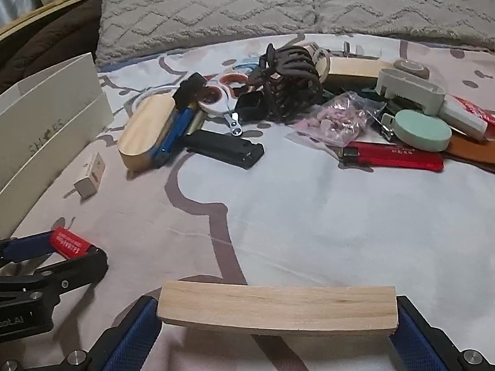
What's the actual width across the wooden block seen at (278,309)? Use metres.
Roughly 0.019 metres
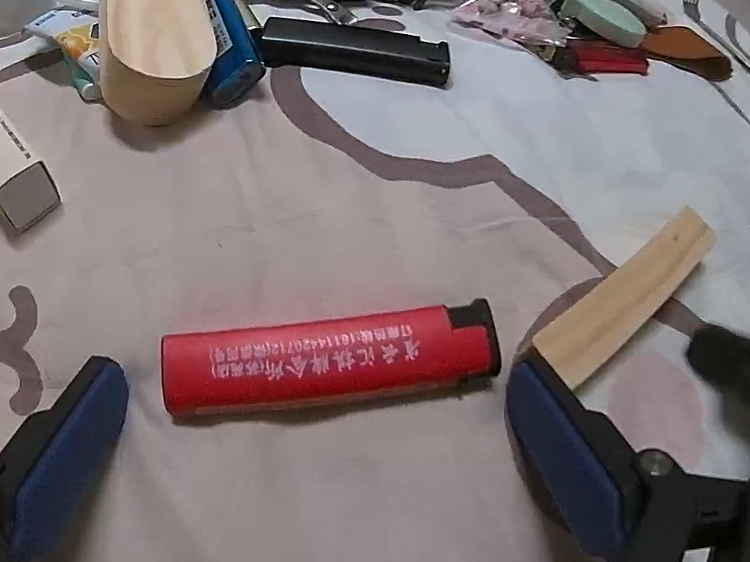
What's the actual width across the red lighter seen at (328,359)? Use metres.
Roughly 0.019 metres
